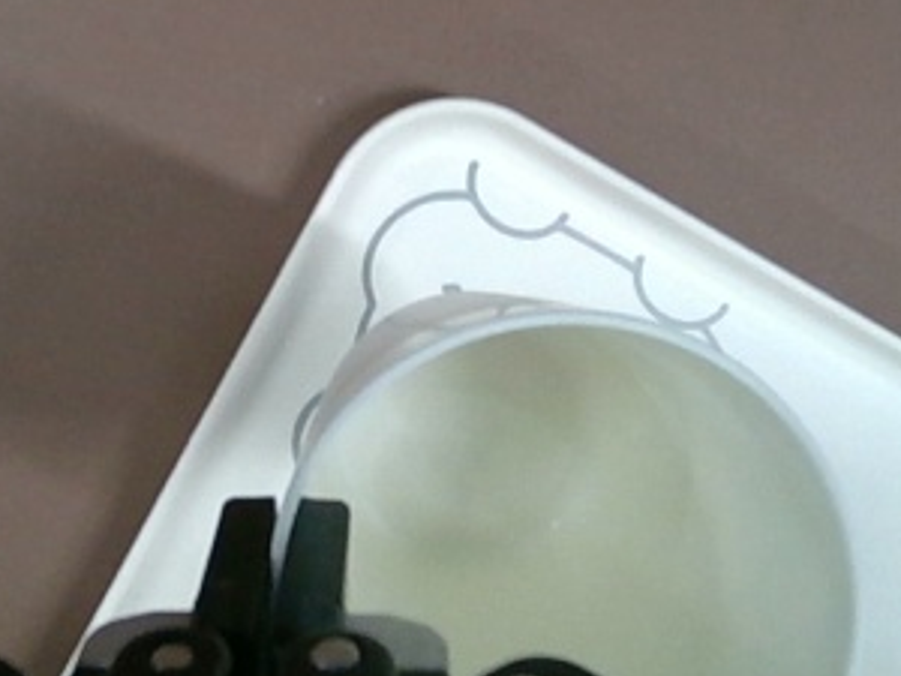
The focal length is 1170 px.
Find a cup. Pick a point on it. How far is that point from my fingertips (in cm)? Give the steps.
Where the fingertips would meet: pixel (281, 609), depth ≈ 16.4 cm
Cup: pixel (581, 488), depth ≈ 22.2 cm
Forward = object depth - fingertip depth = 22.2 - 16.4 = 5.8 cm
Right of the fingertips ≈ 5.4 cm
Down from the fingertips ≈ -0.1 cm
Straight-line distance = √(forward² + right² + down²) = √(5.8² + 5.4² + (-0.1)²) = 7.9 cm
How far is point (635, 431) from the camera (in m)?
0.214
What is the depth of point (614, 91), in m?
0.292
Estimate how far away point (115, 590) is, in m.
0.264
